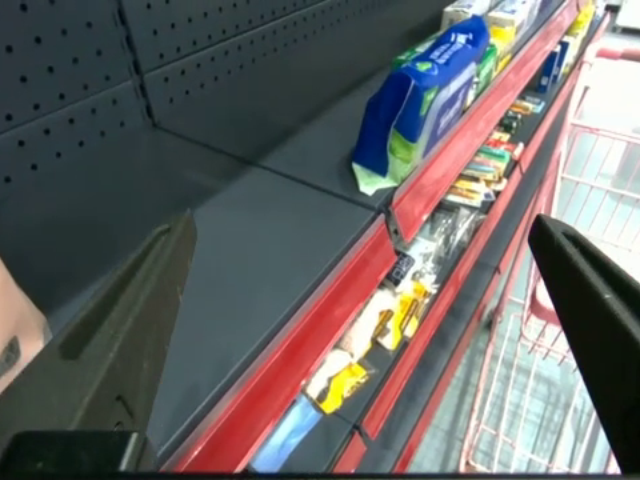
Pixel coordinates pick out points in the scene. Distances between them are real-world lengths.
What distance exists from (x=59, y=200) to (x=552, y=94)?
146.3 centimetres

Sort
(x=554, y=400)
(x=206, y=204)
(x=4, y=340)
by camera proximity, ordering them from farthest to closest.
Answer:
(x=554, y=400)
(x=206, y=204)
(x=4, y=340)

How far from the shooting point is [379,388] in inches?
28.42

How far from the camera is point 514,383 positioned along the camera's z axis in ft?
4.084

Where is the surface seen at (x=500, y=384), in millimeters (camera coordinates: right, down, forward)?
(523, 418, 1239)

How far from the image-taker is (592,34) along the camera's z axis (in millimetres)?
1655

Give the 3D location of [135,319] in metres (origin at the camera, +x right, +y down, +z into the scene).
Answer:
(-0.037, 0.016, 0.090)

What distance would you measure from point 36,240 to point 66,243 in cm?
2.6

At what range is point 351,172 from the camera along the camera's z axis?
424 mm

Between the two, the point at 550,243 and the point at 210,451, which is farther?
the point at 210,451

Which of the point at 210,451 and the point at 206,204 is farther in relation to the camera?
the point at 206,204

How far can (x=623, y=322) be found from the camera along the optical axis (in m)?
0.084

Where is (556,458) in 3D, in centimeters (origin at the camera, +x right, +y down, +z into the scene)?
(61.0, 56.1, 109.5)

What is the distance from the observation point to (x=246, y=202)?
1.315ft

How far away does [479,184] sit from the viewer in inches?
41.92

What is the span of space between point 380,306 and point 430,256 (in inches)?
6.39

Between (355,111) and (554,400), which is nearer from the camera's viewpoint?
(355,111)

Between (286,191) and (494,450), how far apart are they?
1044mm

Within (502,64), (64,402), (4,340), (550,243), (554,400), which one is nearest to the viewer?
(64,402)

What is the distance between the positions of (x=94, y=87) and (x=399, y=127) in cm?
31.9

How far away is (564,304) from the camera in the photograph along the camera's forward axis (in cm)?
10.7

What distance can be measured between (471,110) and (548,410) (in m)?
1.037

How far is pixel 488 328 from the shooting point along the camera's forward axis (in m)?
1.367
